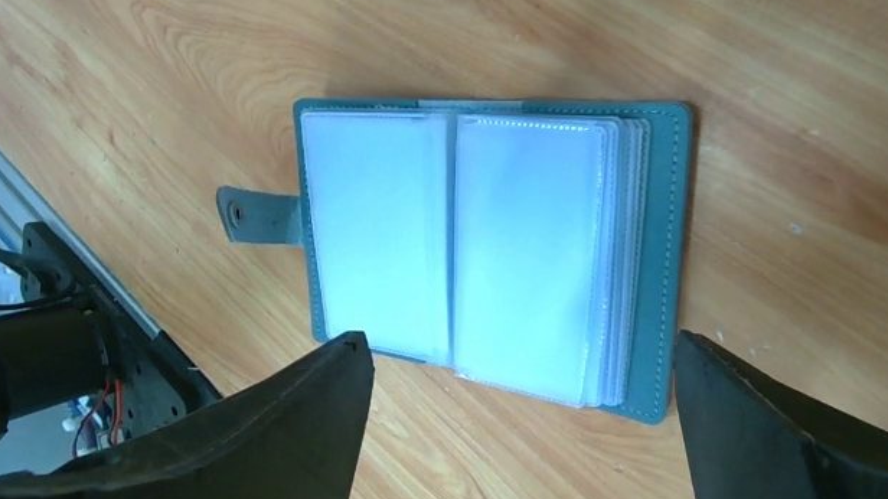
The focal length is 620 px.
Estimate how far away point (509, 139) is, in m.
0.203
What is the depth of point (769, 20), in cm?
16.9
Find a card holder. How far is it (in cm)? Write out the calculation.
Pixel: (487, 212)
Opposite edges: (438, 364), (460, 101)
Size in pixels = √((460 - 438)² + (364 - 101)²) = 264 px
Actual size ≈ 9.9 cm
Distance from the camera = focal length × actual size / size in pixels = 620 × 9.9 / 264 = 23.2 cm
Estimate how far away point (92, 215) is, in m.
0.395
